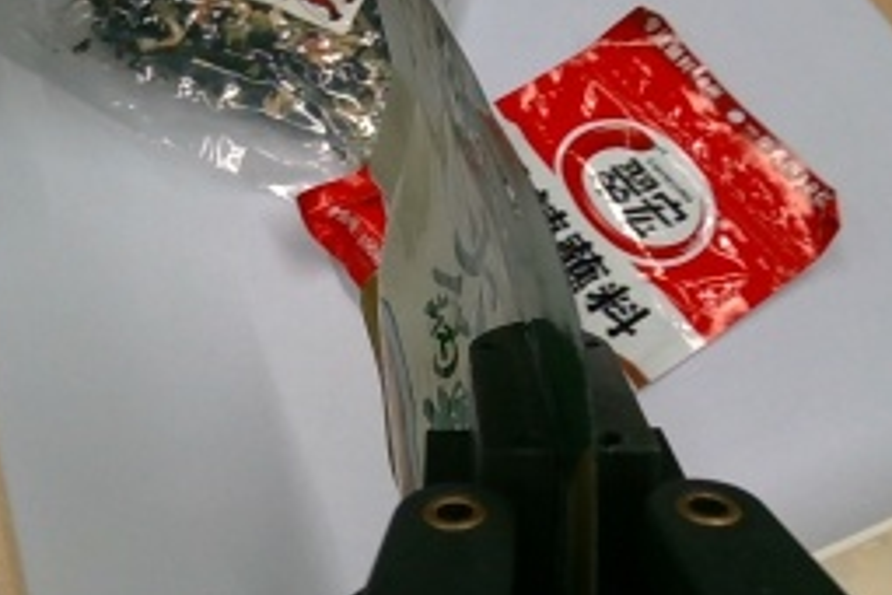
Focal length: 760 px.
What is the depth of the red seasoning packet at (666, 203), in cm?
38.1
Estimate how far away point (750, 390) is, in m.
0.331
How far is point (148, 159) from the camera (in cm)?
34.5
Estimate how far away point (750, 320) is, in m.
0.346
